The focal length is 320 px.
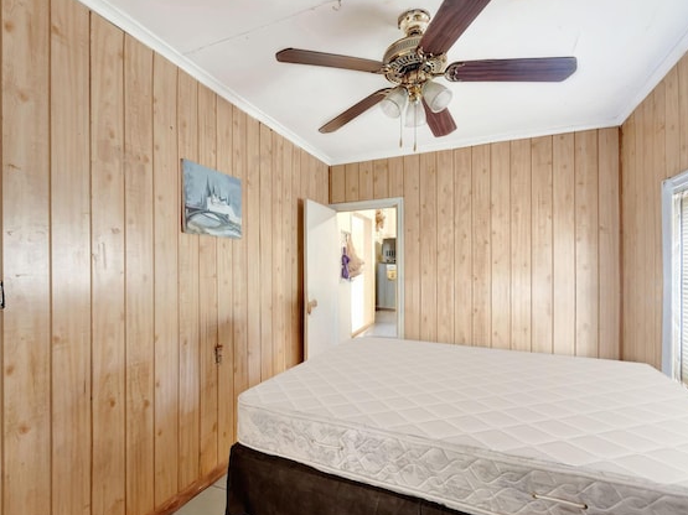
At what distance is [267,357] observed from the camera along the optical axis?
253 centimetres

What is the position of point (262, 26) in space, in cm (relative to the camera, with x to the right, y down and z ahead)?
(-40, -111, 153)

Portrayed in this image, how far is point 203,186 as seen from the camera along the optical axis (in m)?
1.90

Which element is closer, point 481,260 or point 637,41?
point 637,41

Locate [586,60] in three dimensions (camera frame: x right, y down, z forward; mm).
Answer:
(1376, -1124, 1902)

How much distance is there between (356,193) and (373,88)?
4.84 ft

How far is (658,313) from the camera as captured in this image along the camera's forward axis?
2.08 metres

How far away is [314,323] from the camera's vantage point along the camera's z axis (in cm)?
299

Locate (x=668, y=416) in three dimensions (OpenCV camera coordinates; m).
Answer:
(1.08, 0.53, 1.12)

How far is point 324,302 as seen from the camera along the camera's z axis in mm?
3182

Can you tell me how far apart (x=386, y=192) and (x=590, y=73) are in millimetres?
1755

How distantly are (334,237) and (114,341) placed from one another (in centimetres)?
232

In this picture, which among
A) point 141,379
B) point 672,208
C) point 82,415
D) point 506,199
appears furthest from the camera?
point 506,199

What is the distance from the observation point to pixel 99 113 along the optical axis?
138 cm

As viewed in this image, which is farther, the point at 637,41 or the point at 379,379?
the point at 637,41

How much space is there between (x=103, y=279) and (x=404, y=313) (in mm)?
2550

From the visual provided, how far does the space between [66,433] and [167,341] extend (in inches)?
21.4

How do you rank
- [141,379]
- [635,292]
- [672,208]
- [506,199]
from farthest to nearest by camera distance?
[506,199]
[635,292]
[672,208]
[141,379]

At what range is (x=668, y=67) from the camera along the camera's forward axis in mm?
1896

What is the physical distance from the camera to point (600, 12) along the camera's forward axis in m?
1.54

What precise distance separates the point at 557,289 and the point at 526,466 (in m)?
2.36

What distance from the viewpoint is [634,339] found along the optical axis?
244 centimetres

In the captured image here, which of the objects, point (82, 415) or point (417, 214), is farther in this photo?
point (417, 214)
